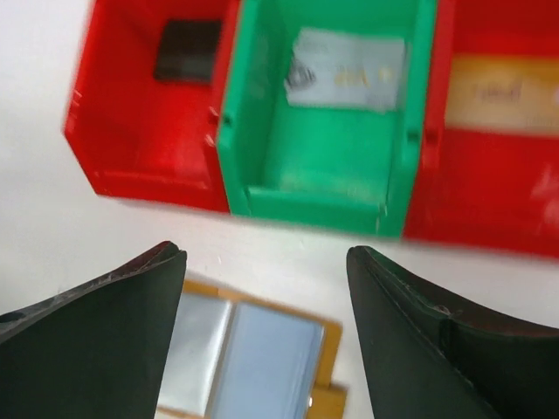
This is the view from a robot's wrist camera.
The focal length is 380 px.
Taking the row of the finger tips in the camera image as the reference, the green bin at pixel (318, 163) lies above it.
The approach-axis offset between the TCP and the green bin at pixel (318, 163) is 13.8 cm.
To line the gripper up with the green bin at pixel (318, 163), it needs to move 4.0 cm right.
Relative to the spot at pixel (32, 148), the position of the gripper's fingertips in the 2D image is lower.
